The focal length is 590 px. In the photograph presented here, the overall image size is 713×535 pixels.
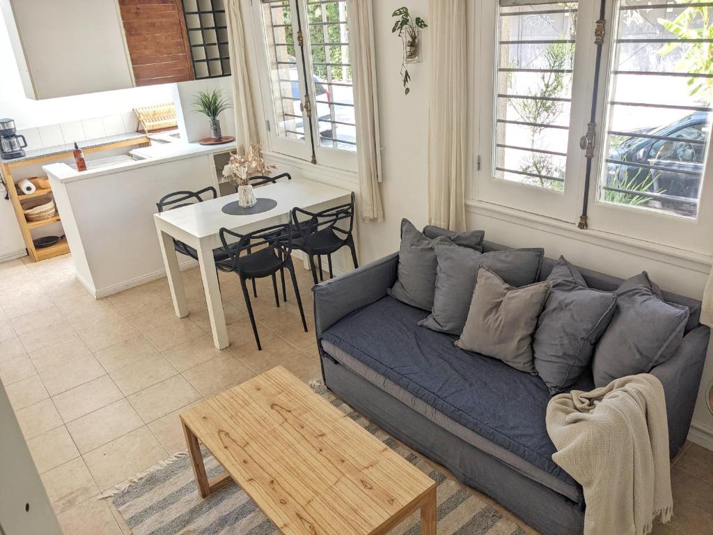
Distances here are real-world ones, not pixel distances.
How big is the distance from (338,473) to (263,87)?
3569mm

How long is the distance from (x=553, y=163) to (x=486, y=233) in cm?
60

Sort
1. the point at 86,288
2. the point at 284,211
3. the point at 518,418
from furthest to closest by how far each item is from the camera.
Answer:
the point at 86,288 → the point at 284,211 → the point at 518,418

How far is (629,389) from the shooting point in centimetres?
214

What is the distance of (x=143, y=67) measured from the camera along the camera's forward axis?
190 inches

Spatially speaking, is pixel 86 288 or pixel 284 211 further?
pixel 86 288

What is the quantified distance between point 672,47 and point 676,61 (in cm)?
6

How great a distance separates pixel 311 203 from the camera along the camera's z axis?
4.16 m

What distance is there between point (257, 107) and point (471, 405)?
346 centimetres

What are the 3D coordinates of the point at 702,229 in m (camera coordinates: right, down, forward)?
(1.46, -0.16, 2.50)

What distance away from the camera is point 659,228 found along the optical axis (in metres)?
2.65

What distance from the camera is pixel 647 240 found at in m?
2.71

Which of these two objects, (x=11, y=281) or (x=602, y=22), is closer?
(x=602, y=22)

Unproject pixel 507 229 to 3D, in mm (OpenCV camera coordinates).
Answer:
(850, -213, 3311)

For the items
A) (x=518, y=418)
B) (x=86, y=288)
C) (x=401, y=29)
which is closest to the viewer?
(x=518, y=418)

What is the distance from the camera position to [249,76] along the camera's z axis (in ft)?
16.2

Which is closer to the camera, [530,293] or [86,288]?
[530,293]

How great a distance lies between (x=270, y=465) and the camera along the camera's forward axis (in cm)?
225

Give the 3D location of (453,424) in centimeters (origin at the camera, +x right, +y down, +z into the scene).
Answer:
(41, 67, 250)

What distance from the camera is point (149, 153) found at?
5.16m

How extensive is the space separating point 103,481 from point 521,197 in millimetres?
2579

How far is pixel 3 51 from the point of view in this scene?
18.3ft

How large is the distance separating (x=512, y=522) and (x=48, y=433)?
250cm
